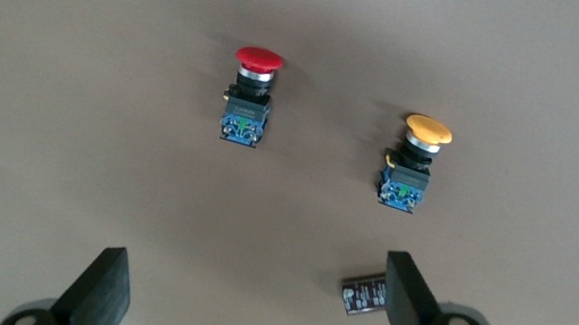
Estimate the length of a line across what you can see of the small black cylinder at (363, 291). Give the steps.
Actual size ≈ 3.3 cm
Edges: (361, 275), (367, 311)
Size in the image = √((367 - 361)² + (311 - 275)²) = 36 px
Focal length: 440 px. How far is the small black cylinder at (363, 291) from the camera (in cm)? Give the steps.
Distance from the camera = focal length × actual size / size in the image = 440 × 3.3 / 36 = 40.3 cm
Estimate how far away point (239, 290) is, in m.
0.450
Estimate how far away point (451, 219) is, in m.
0.406
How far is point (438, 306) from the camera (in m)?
0.118
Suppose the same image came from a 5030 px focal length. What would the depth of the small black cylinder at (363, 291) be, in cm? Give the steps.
Distance from the camera = focal length × actual size / size in the image = 5030 × 3.3 / 36 = 461.1 cm
